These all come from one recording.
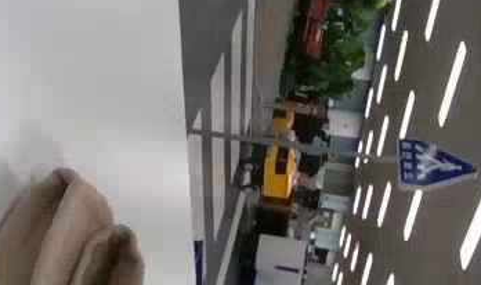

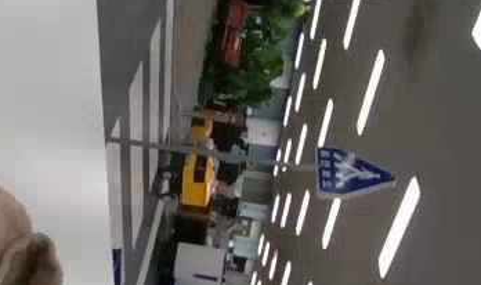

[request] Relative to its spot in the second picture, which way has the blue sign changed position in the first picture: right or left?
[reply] right
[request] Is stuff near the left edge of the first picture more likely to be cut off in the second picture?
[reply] yes
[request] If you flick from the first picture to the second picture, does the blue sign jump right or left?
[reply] left
